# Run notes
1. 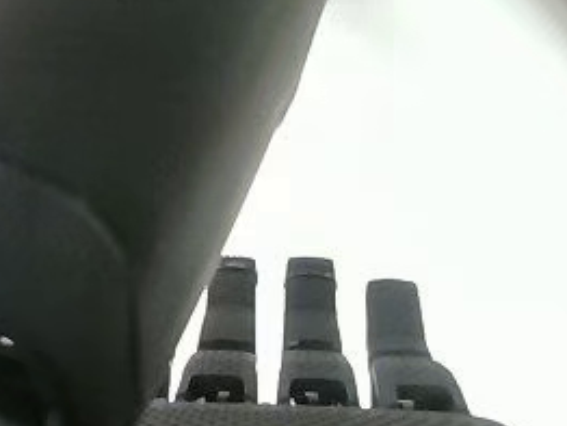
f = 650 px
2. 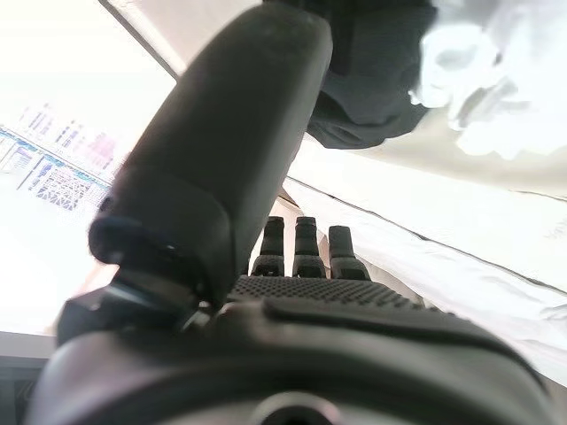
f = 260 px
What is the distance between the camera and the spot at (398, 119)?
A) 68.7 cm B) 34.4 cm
B)
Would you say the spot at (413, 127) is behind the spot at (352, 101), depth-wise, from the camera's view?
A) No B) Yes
B)
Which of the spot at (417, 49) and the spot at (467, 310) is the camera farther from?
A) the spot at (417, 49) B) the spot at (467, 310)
B)
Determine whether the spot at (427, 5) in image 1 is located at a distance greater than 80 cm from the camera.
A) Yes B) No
B)
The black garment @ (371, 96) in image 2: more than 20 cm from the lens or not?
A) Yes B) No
A)
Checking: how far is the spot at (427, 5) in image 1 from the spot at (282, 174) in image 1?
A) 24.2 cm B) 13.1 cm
B)
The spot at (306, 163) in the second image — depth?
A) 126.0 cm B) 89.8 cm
B)
